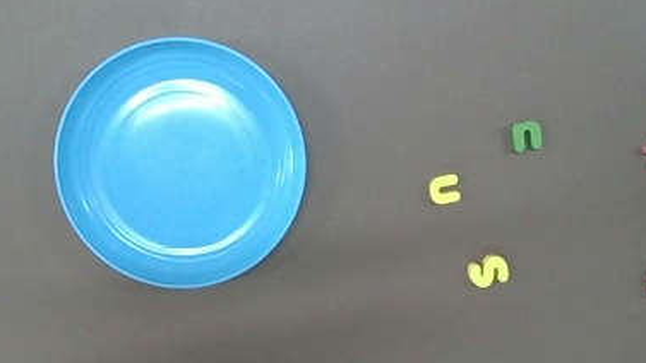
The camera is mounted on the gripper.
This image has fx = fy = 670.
- the blue plate seen at (179,161) physical width: 20.0 cm
- camera range to the blue plate seen at (179,161): 53.9 cm
